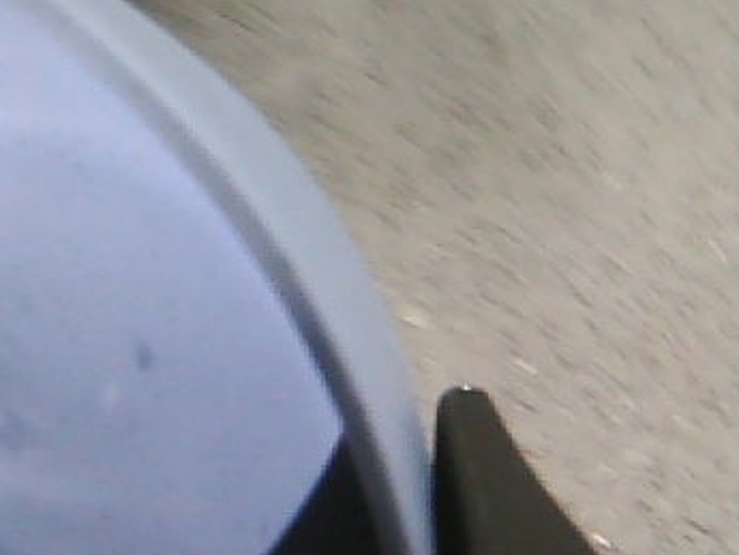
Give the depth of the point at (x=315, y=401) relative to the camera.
14.2 cm
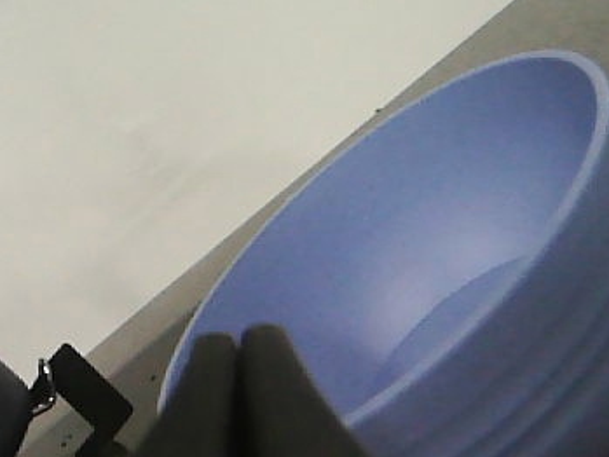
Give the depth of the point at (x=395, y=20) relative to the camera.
56.3 cm
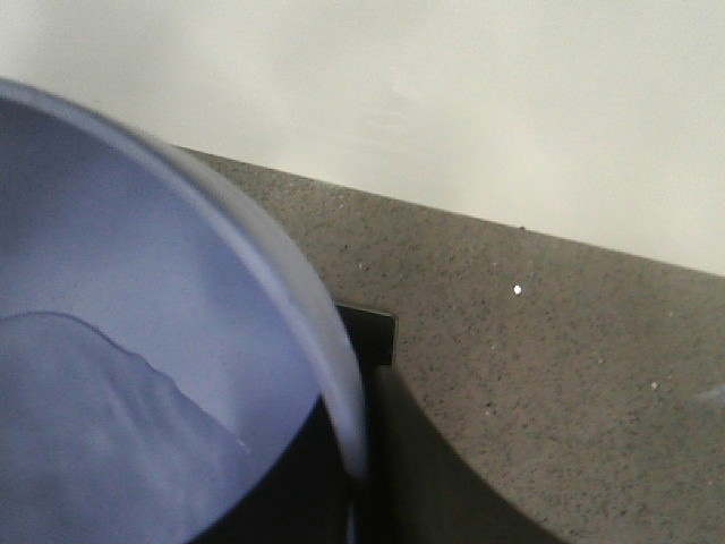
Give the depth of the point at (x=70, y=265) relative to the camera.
15.9 cm
